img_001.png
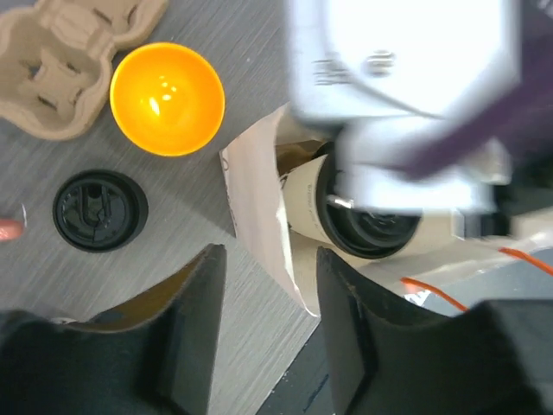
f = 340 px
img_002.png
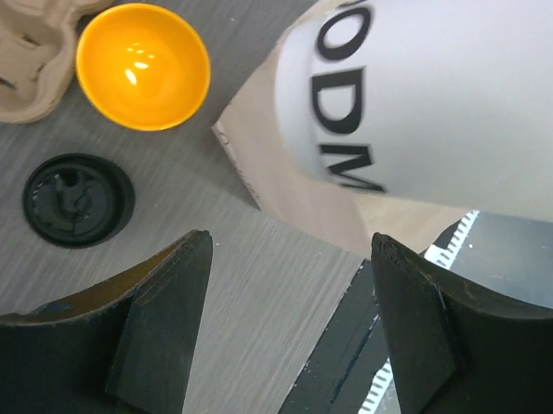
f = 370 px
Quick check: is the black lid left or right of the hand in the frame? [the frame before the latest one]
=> Left
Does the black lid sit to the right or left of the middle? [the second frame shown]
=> Left
